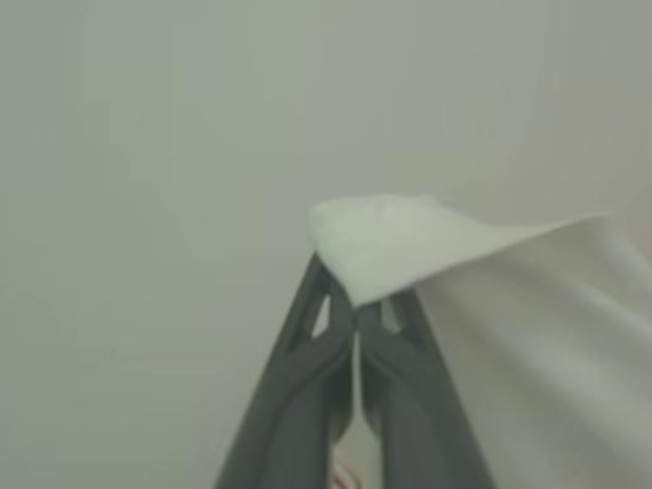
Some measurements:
The scene depth at point [334, 145] is 285 mm.
From the lens, point [357, 166] is about 284 mm away.
The range from the camera to point [599, 87] is 282 mm.
The scene depth at point [80, 459] is 319 mm.
As the crow flies, point [448, 137] to point [334, 145] is 54 mm.
